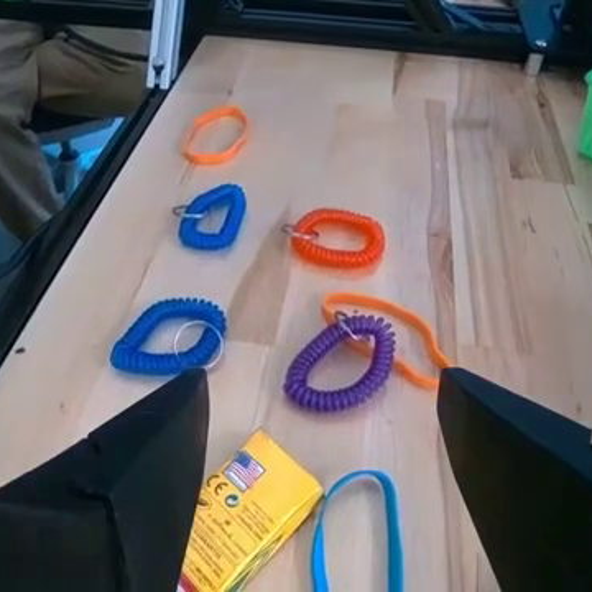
Toward the purple coil seen at <339, 362>, the yellow box seen at <249, 500> must move in the image in this vertical direction: up.
With respect to the yellow box seen at <249, 500>, the purple coil seen at <339, 362> is positioned to the right in the frame.
